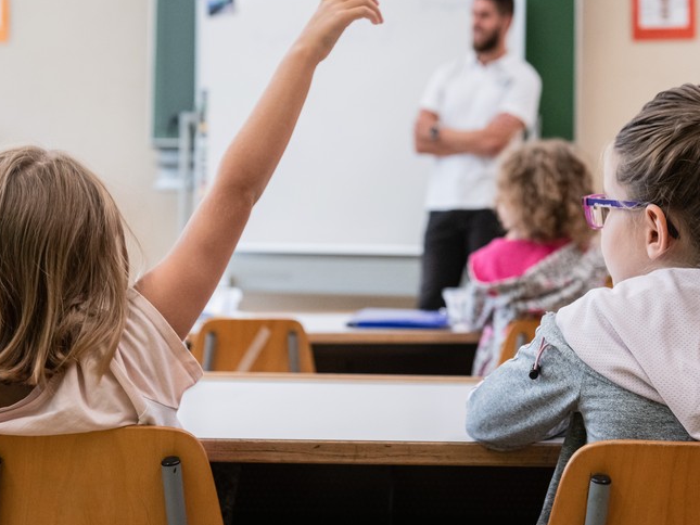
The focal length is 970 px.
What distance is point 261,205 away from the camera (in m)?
4.62

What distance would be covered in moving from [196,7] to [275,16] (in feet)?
1.23

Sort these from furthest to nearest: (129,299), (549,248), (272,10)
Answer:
(272,10) → (549,248) → (129,299)

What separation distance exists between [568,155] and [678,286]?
1.36 metres

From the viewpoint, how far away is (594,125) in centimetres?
453

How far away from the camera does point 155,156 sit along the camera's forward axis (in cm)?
485

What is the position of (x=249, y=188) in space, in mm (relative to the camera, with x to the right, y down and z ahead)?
(-133, -98, 1287)

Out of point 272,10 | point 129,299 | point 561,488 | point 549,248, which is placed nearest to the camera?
point 561,488

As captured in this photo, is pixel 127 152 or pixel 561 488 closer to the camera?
pixel 561 488

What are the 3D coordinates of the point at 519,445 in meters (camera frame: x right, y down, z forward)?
(0.21, 0.22, 1.19)

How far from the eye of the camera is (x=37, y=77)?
4929 millimetres

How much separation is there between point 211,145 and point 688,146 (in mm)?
3640

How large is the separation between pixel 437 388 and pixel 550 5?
309cm

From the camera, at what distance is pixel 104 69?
192 inches

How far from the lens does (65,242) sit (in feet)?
3.82

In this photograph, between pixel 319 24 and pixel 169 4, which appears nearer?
pixel 319 24

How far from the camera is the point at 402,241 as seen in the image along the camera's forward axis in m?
4.54

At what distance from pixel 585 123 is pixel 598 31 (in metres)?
0.43

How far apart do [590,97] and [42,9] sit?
2.73 m

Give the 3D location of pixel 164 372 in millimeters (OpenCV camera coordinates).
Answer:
(-231, 137, 1225)

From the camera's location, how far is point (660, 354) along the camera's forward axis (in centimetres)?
105

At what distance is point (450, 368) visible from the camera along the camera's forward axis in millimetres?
2742

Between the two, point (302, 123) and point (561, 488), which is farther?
point (302, 123)
